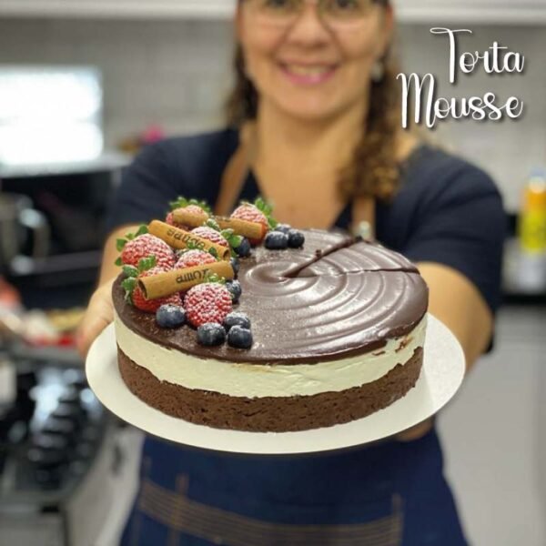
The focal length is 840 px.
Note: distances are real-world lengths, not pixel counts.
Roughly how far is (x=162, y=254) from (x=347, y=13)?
30cm

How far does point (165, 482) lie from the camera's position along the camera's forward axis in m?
1.23

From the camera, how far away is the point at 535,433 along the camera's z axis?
204 cm

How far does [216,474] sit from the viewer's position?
1.18 m

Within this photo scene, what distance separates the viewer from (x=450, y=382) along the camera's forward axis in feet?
2.66

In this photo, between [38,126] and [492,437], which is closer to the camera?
[492,437]

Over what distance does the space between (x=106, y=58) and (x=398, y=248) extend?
75.8 inches

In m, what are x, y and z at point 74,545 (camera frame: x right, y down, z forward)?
(-0.32, 0.44, 1.38)

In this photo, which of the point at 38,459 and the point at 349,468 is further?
the point at 38,459

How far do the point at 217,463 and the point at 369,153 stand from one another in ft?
1.59

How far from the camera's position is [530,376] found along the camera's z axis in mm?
2180

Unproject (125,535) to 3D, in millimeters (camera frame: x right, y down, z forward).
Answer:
(-236, 419, 1346)

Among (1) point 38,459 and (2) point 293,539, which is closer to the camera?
(2) point 293,539

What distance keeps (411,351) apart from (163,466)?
54cm

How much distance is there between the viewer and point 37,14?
2.32 m

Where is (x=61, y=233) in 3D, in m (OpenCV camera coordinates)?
(-0.53, -0.10, 2.12)

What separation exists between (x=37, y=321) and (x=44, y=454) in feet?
1.70

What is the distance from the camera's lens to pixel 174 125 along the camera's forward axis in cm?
269

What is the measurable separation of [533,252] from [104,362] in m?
1.79

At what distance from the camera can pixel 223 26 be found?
264 cm

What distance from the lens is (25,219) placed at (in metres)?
2.08

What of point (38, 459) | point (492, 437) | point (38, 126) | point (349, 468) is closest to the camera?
point (349, 468)

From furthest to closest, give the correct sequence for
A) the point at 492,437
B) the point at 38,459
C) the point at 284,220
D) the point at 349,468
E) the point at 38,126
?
the point at 38,126 > the point at 492,437 > the point at 38,459 > the point at 349,468 > the point at 284,220
